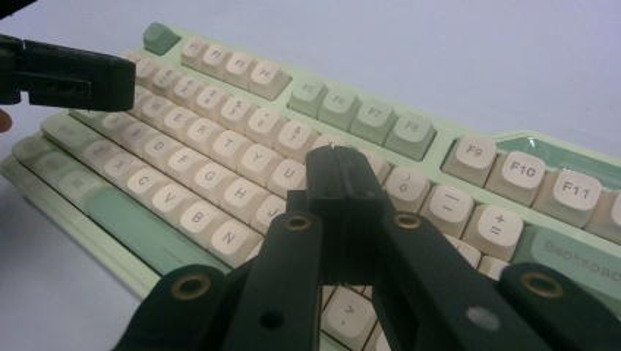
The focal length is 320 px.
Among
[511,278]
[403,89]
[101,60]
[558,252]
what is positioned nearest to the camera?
[511,278]

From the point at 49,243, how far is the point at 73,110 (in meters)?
0.077

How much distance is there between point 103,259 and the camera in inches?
5.61

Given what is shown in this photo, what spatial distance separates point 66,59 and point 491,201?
18.5cm

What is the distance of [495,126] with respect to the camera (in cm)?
18.7

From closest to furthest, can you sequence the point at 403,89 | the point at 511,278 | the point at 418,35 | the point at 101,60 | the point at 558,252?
the point at 511,278 → the point at 558,252 → the point at 101,60 → the point at 403,89 → the point at 418,35

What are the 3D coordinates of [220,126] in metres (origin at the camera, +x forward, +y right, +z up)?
(0.166, -0.046, 0.026)

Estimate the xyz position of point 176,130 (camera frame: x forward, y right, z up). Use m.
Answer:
(0.169, -0.071, 0.024)

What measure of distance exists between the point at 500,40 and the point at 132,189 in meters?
0.256

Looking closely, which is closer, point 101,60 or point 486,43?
point 101,60

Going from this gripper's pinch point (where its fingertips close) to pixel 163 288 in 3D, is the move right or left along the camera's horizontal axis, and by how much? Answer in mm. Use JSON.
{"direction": "left", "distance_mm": 34}

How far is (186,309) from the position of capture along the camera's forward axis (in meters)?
0.049

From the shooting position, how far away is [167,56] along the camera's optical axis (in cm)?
20.9

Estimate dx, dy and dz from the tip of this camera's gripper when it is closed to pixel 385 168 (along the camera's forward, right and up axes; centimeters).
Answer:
(2.5, 2.4, 1.1)

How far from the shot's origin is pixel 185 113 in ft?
0.566

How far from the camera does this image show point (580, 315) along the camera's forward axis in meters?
0.048

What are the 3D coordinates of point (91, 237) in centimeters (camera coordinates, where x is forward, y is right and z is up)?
(14.8, -10.2, -2.9)

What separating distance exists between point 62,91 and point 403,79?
0.189 meters

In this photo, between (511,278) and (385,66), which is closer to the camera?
(511,278)

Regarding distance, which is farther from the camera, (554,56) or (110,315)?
(554,56)

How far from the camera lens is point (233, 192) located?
0.469 ft

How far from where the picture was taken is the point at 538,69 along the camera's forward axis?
0.207 metres

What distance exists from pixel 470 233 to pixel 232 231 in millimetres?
95

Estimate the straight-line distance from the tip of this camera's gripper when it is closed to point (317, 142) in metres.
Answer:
0.043

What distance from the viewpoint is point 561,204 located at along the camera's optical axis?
11.8 centimetres

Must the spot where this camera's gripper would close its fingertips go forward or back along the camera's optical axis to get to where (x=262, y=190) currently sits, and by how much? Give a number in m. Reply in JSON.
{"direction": "forward", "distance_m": 0.031}

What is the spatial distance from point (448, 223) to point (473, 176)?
0.026 meters
